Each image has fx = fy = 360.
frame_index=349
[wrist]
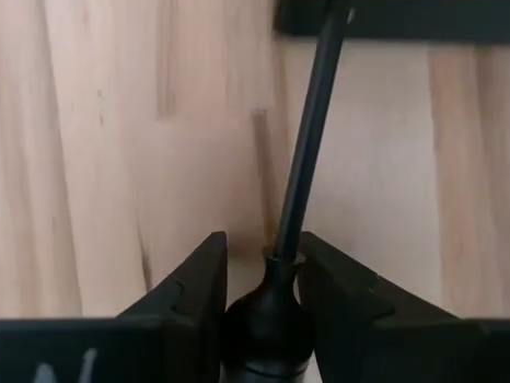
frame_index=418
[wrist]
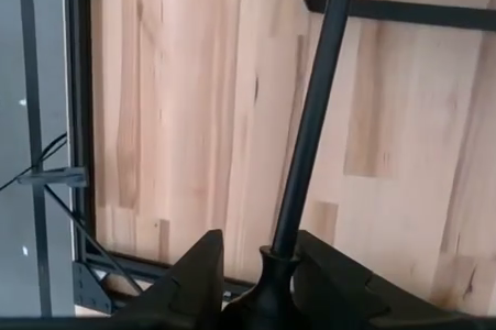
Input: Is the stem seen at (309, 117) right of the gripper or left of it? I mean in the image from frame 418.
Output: right
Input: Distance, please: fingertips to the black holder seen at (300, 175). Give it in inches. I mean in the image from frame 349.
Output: 1.5
